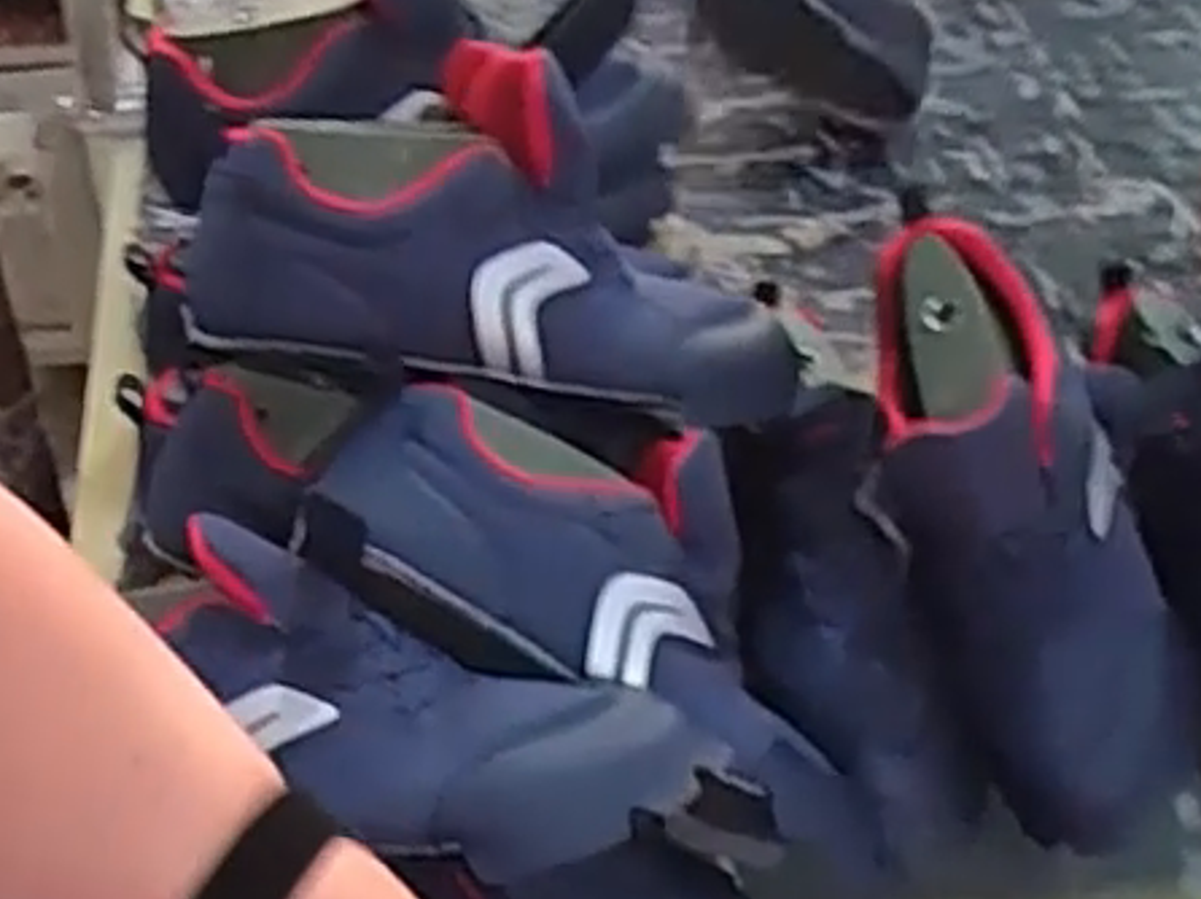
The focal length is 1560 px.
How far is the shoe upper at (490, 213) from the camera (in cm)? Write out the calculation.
Edges: (183, 251), (798, 349)
True size ≈ 25.8 cm
Apparent size = √((798 − 183)² + (349 − 251)²) = 623 px
Depth = focal length × true size ÷ apparent size = 1560 × 25.8 ÷ 623 = 64.6 cm
